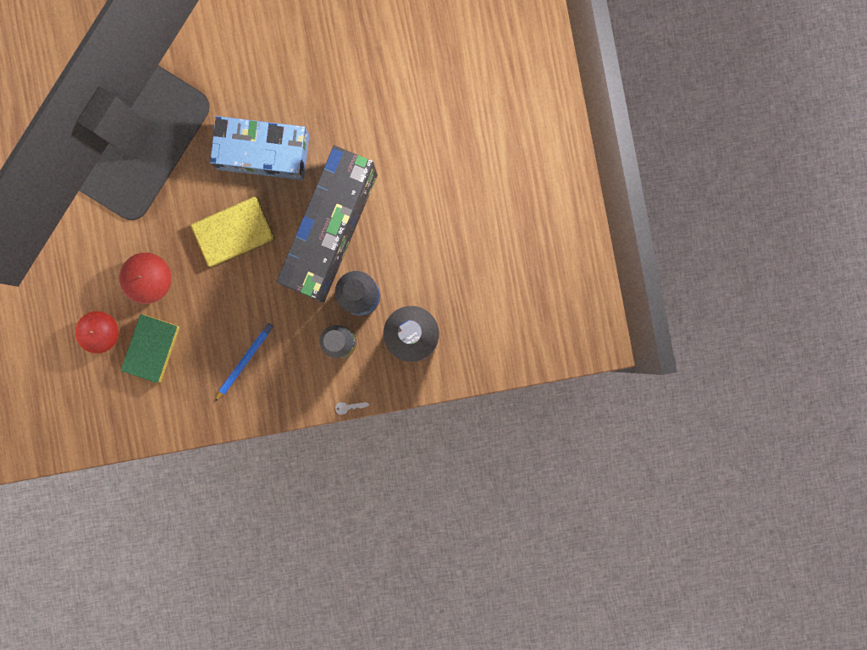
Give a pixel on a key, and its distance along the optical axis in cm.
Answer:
[346, 407], 223.1 cm

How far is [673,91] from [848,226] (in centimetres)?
43.6

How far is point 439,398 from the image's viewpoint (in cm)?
223.4

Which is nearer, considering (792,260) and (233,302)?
(233,302)

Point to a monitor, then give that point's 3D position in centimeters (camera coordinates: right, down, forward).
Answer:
[90, 107], at (-44.6, -28.2, 196.4)

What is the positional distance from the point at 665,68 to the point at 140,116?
1.18 m

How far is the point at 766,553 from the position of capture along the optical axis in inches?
116.68

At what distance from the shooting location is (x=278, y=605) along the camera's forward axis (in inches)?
116.60

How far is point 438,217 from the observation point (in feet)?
7.35

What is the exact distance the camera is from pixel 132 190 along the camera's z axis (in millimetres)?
2232

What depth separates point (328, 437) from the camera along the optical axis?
9.742 feet

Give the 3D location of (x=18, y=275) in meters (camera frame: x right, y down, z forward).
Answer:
(-0.583, -0.070, 2.122)

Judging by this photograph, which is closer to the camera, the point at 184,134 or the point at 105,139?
the point at 105,139

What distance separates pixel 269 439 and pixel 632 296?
3.501 ft

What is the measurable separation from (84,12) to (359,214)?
0.51 m

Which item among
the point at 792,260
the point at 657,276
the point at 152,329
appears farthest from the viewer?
the point at 792,260

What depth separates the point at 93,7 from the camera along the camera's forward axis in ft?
7.38

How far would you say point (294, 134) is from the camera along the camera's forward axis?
7.093 feet

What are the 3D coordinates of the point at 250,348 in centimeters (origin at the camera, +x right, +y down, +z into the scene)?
(-27.0, 3.4, 222.8)
